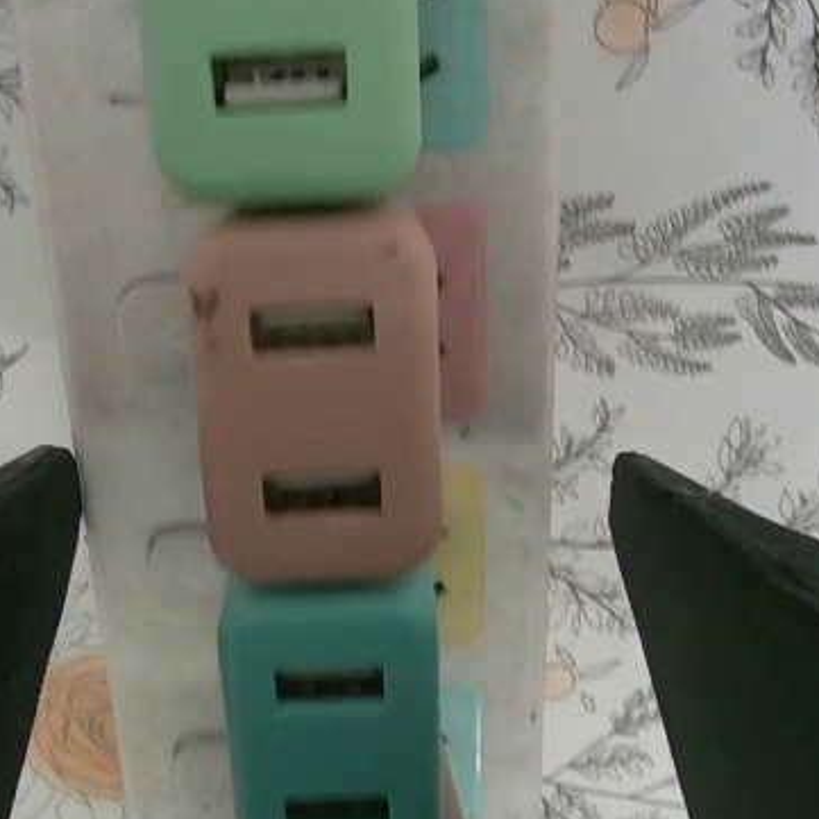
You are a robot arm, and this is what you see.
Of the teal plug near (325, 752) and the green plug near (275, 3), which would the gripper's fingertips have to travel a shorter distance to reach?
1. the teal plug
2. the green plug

1.

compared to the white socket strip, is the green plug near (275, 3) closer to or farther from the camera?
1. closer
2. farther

1.

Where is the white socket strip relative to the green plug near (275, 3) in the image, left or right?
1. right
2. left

2.

